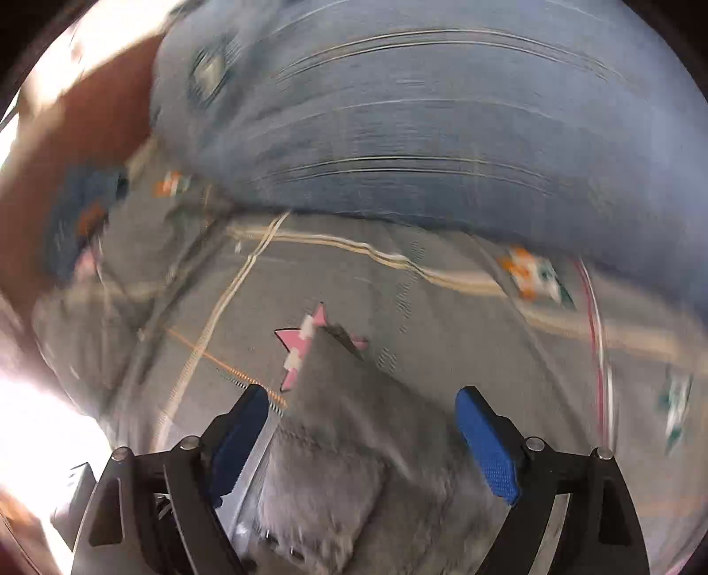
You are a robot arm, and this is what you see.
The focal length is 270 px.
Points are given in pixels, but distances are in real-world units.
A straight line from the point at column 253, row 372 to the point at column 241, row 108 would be 289 mm long.
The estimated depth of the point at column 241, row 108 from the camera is 231 mm.
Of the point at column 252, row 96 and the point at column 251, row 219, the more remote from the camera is the point at column 251, row 219.
